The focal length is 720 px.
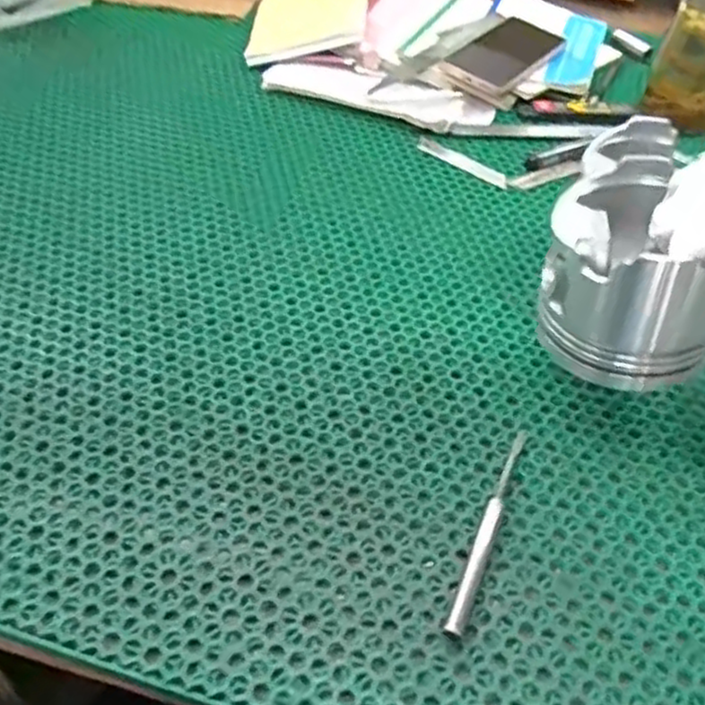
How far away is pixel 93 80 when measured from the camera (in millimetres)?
728

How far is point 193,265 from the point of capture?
573 millimetres

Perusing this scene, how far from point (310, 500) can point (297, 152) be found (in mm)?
383

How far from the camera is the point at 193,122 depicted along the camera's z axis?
71.3cm

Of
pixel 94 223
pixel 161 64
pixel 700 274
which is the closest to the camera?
pixel 700 274

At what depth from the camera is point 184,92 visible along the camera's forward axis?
29.02 inches

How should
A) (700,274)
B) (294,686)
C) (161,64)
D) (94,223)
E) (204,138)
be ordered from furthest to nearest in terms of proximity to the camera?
(161,64)
(204,138)
(94,223)
(700,274)
(294,686)

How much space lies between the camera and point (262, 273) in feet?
1.87

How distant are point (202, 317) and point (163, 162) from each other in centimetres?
21.2

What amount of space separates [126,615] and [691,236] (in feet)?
1.20

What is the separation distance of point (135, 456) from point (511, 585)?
0.24m

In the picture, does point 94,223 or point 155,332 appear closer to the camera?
point 155,332

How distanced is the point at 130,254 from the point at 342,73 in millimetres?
341

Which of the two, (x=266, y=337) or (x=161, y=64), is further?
(x=161, y=64)

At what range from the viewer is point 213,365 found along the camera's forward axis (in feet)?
1.65

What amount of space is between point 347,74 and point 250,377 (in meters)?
0.42

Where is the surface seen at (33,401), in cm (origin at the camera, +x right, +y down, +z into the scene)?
(-21.0, 3.2, 47.1)

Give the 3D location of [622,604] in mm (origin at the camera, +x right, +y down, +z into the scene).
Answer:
(152, 142, 402)

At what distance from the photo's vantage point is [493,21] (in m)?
0.83

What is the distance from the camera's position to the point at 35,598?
0.38 metres

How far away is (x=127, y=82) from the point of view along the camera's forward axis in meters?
0.74

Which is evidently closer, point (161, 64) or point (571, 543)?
point (571, 543)

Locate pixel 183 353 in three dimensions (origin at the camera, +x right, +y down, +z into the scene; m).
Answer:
(-0.120, 0.001, 0.508)
